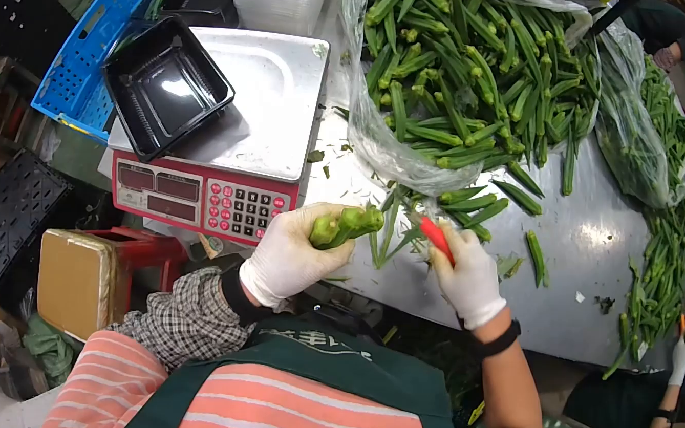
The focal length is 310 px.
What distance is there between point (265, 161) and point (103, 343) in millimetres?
280

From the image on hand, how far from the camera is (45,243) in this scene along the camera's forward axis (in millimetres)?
655

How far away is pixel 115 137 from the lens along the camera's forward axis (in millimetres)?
353

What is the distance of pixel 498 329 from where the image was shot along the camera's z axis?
32.2cm

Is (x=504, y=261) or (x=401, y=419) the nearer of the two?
(x=401, y=419)

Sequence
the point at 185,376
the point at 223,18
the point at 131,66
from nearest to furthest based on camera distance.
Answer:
the point at 185,376 < the point at 131,66 < the point at 223,18

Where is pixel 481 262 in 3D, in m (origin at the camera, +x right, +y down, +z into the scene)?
(0.165, 0.058, 0.344)

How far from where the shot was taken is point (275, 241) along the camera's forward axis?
0.271 meters

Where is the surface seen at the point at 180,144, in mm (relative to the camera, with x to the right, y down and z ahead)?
(-212, -91, 367)

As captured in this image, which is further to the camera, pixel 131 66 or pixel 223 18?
pixel 223 18

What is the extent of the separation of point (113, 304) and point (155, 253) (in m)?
0.286

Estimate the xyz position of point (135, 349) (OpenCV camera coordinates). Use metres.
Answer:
(-0.189, 0.132, 0.226)

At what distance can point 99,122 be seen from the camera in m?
0.668

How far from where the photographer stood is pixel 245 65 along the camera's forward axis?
0.383 meters

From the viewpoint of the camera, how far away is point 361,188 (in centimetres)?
49.2

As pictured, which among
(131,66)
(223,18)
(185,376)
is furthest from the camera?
(223,18)

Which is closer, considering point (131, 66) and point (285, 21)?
point (131, 66)

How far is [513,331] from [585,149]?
0.525 meters

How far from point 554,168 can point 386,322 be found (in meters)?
0.871

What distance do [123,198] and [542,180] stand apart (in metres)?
0.759

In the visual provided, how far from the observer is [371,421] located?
19.8cm

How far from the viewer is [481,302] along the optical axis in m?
0.334

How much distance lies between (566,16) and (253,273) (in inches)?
28.67
